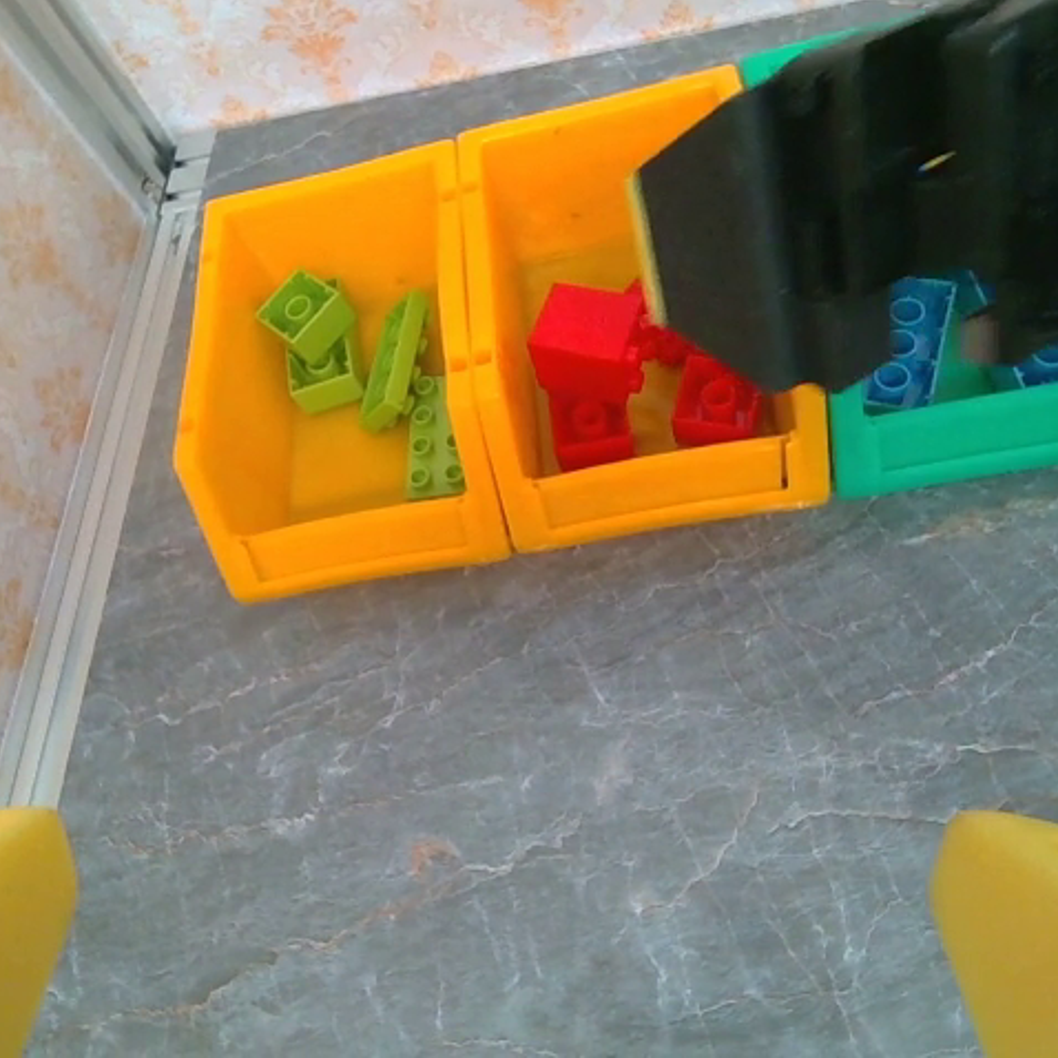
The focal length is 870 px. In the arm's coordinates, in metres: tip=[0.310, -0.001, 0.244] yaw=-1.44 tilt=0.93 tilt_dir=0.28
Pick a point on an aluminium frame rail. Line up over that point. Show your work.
Aluminium frame rail: pixel (94, 527)
Where the gripper would land: (649, 930)
Gap right in the image: about -0.263 m
Gap up in the image: about 0.191 m
Image right, in the arm's axes = (cos(yaw), sin(yaw)) = (cos(-1.44), sin(-1.44)) = (0.130, -0.991)
Image up, in the arm's axes = (-sin(yaw), cos(yaw)) = (0.991, 0.130)
Move = gap right * image right + gap up * image up = -0.263 * (0.130, -0.991) + 0.191 * (0.991, 0.130) = (0.155, 0.285) m
Target = tip + move = (0.310, -0.001) + (0.155, 0.285) = (0.465, 0.284) m
Distance to move = sqrt(0.155^2 + 0.285^2) = 0.324 m
Lined up before the move (within 0.02 m)? 0.324 >= 0.02, so no
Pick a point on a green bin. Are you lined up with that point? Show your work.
Green bin: pixel (986, 441)
Where the gripper would land: (649, 930)
Gap right in the image: about 0.133 m
Gap up in the image: about 0.152 m
Image right, in the arm's axes = (cos(yaw), sin(yaw)) = (cos(-1.44), sin(-1.44)) = (0.130, -0.991)
Image up, in the arm's axes = (-sin(yaw), cos(yaw)) = (0.991, 0.130)
Move = gap right * image right + gap up * image up = 0.133 * (0.130, -0.991) + 0.152 * (0.991, 0.130) = (0.168, -0.112) m
Target = tip + move = (0.310, -0.001) + (0.168, -0.112) = (0.478, -0.113) m
Distance to move = sqrt(0.168^2 + (-0.112)^2) = 0.202 m
Lined up (within 0.02 m)? 0.202 >= 0.02, so no
